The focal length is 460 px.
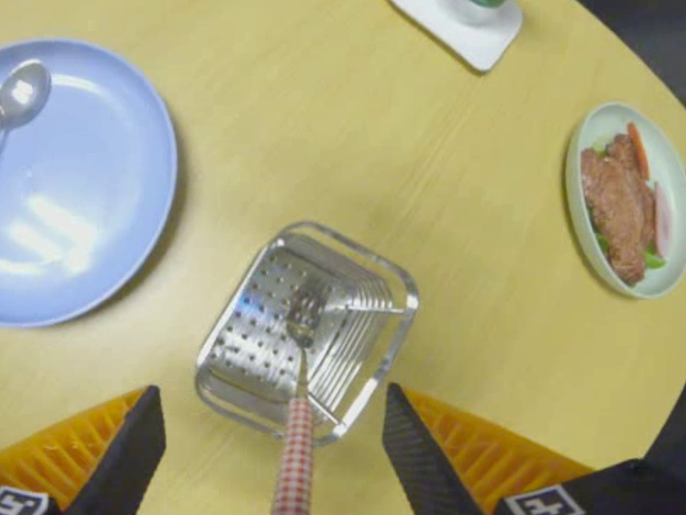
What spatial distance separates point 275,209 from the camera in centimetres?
30.9

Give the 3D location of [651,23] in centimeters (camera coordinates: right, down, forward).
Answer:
(41.8, -32.8, 41.9)

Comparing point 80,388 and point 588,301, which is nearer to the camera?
point 80,388

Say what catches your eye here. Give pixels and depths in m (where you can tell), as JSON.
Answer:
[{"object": "round yellow table", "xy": [293, 101], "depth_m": 0.318}, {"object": "fork", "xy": [296, 424]}, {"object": "spoon", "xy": [24, 96], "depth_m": 0.248}, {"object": "wire cutlery holder", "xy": [364, 340]}, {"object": "blue plate", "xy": [83, 185], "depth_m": 0.266}]

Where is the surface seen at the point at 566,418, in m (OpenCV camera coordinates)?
(0.205, 0.170, 0.360)

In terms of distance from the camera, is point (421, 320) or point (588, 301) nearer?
point (421, 320)

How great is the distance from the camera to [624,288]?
35.2 cm

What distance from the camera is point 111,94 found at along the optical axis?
27.1cm

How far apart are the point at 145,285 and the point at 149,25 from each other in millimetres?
230

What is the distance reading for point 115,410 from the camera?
12.1 centimetres

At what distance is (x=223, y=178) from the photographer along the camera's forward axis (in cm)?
30.1

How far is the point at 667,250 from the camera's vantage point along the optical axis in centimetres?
38.5

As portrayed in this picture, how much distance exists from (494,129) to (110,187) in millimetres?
304

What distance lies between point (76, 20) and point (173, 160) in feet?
0.603

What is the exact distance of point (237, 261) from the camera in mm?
299

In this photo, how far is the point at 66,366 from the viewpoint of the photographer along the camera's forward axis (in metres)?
0.262

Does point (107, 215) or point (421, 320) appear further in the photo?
point (421, 320)

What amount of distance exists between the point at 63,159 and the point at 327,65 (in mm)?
213
